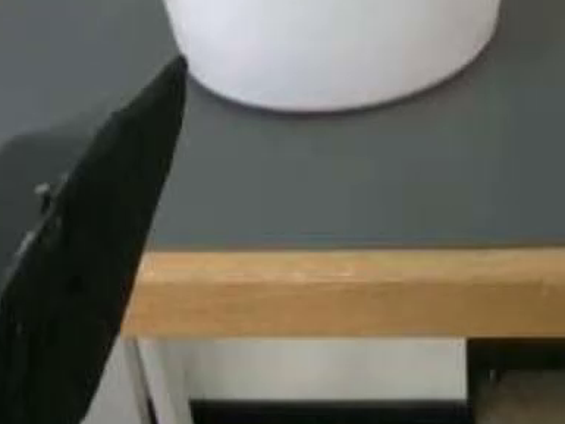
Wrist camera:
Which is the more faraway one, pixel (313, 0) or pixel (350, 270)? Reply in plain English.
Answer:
pixel (313, 0)
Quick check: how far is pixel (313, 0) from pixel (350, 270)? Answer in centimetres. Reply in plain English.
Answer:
Best guess: 10 cm.
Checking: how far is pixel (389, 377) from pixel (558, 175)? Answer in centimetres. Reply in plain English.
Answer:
Just about 102 cm.
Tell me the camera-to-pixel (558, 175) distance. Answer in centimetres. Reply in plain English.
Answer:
Approximately 29 cm.
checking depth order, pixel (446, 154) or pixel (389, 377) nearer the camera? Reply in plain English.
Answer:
Pixel (446, 154) is the nearer one.
